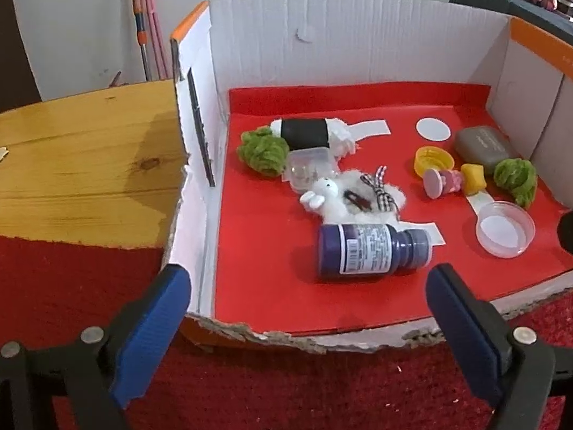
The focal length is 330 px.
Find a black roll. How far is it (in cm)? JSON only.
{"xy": [303, 130], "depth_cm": 23.0}
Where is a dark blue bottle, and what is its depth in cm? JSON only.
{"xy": [372, 251], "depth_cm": 14.8}
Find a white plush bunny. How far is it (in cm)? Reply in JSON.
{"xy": [334, 194], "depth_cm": 18.8}
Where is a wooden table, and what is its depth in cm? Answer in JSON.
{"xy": [65, 149], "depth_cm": 26.2}
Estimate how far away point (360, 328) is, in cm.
14.3
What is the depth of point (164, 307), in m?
0.085
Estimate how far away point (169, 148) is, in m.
0.260
